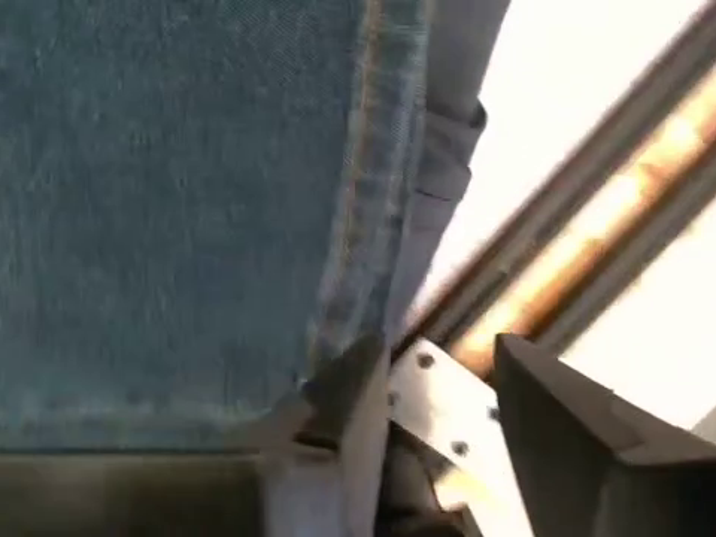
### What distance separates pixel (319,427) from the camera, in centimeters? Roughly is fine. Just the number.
6

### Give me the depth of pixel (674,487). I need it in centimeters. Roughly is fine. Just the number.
4

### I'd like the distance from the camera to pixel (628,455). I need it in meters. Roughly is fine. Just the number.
0.05

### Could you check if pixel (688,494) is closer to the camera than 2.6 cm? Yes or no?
no

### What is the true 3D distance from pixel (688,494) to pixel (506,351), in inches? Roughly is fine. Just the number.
2

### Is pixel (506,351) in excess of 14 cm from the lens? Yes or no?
no

